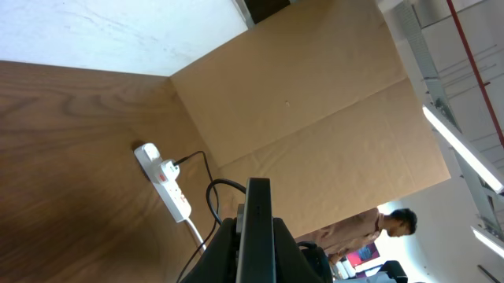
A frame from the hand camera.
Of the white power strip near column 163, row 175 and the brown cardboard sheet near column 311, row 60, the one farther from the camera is the brown cardboard sheet.
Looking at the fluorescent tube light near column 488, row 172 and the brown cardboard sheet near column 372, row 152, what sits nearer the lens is the brown cardboard sheet.
